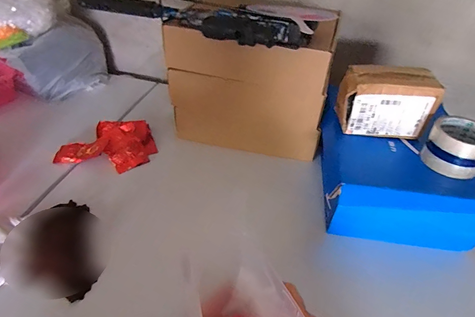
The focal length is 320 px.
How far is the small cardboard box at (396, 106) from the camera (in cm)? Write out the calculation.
Edge pixels: (336, 96), (441, 103)
Physical span ≈ 18.1 cm
Apparent span = √((441 - 336)² + (103 - 96)²) = 105 px
Distance = focal length × physical span / apparent span = 320 × 18.1 / 105 = 55.2 cm
